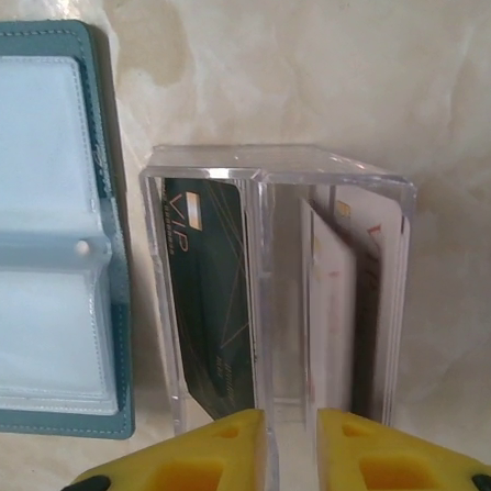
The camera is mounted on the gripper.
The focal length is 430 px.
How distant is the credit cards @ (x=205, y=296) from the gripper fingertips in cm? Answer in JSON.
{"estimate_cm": 5.7}
